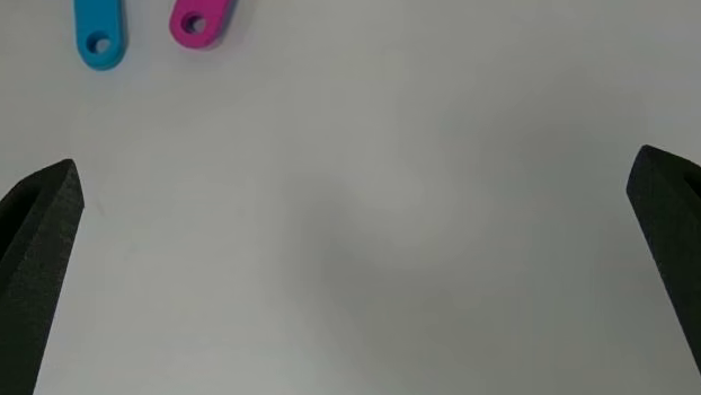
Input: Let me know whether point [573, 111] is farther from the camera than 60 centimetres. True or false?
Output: False
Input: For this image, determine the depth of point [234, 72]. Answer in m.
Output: 0.284 metres
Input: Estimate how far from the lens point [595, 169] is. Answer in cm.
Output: 26.7 centimetres
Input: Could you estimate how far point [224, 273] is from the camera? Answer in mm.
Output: 264 millimetres
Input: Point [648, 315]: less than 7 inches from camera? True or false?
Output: False
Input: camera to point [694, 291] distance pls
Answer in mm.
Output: 107 millimetres
